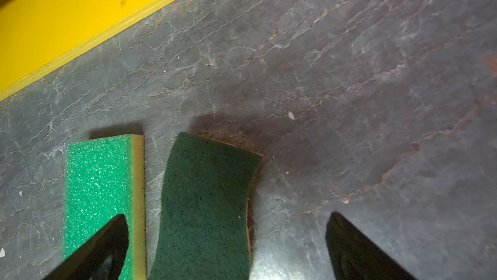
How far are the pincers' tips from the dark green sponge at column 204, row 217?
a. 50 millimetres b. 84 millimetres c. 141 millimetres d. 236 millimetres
a.
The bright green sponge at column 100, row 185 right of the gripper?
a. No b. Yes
a.
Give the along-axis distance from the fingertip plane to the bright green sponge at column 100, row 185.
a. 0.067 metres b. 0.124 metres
a.
